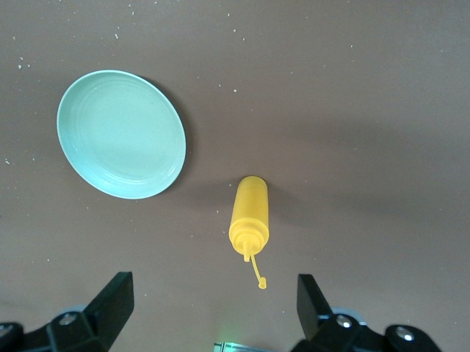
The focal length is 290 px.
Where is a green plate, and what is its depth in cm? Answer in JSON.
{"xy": [121, 132], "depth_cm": 44.7}
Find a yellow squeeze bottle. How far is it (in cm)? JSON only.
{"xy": [248, 232], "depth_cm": 32.4}
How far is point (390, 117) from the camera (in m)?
0.40
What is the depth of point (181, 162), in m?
0.43
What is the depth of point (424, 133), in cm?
40.3
